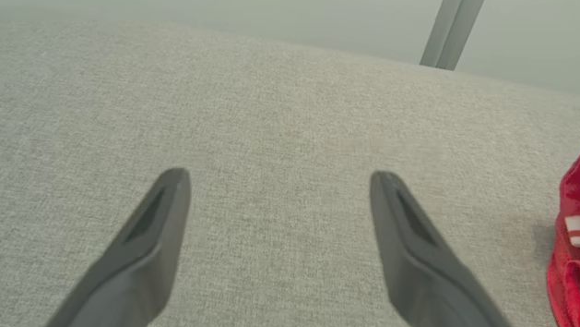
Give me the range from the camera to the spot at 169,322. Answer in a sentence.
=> From where the picture was taken, the spot at 169,322 is about 194 millimeters away.
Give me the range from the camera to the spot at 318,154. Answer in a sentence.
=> From where the picture was taken, the spot at 318,154 is about 303 millimeters away.
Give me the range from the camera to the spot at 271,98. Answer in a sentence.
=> From where the picture was taken, the spot at 271,98 is about 355 millimeters away.
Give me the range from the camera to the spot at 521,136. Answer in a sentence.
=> From where the picture was taken, the spot at 521,136 is about 375 millimeters away.
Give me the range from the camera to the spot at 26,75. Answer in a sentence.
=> From where the picture was taken, the spot at 26,75 is about 330 millimeters away.
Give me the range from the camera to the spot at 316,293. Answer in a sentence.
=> From where the picture was taken, the spot at 316,293 is about 219 millimeters away.
